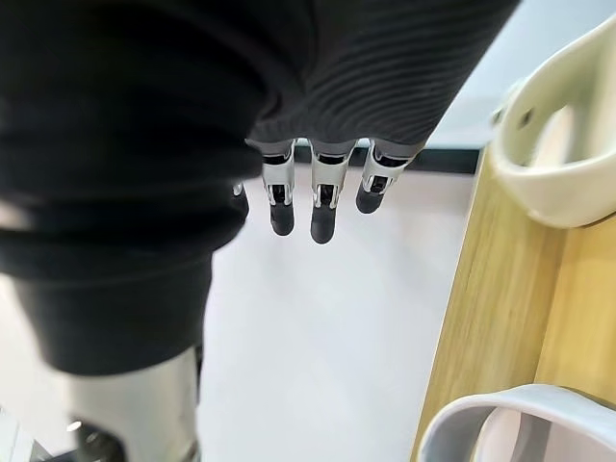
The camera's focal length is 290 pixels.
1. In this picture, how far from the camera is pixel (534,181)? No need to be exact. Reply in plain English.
Relative to the camera, pixel (534,181) sits at a depth of 7in.
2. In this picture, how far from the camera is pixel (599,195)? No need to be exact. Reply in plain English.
Relative to the camera, pixel (599,195) sits at a depth of 6in.
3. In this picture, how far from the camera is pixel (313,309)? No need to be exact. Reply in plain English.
Relative to the camera, pixel (313,309) sits at a depth of 16in.
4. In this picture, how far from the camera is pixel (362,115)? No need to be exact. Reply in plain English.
Relative to the camera, pixel (362,115) sits at a depth of 3in.
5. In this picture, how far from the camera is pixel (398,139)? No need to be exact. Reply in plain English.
Relative to the camera, pixel (398,139) sits at a depth of 3in.
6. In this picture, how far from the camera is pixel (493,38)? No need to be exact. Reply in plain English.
Relative to the camera, pixel (493,38) sits at a depth of 2in.
